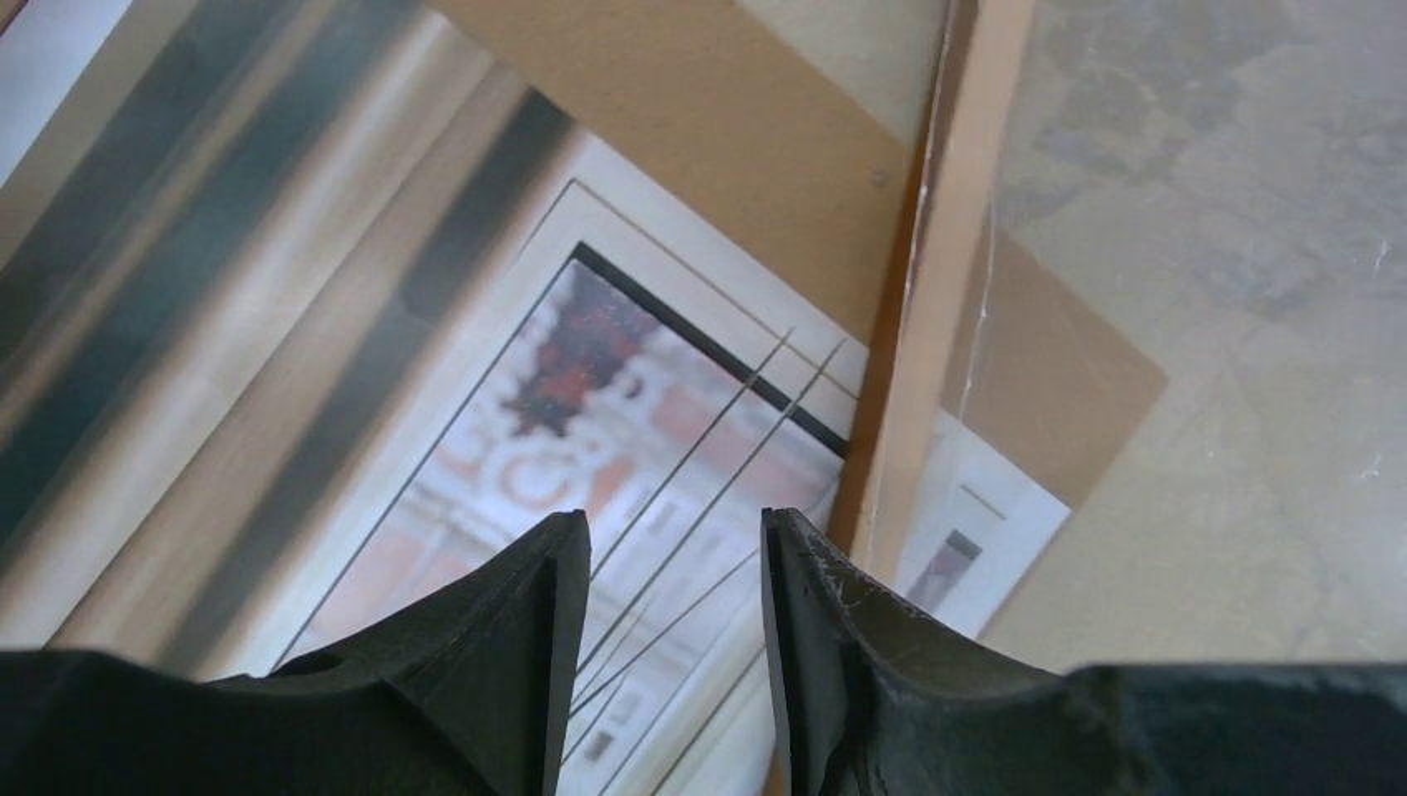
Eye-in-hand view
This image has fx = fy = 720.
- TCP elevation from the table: 2.2 inches
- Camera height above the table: 7.8 inches
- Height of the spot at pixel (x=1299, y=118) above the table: 0.0 inches
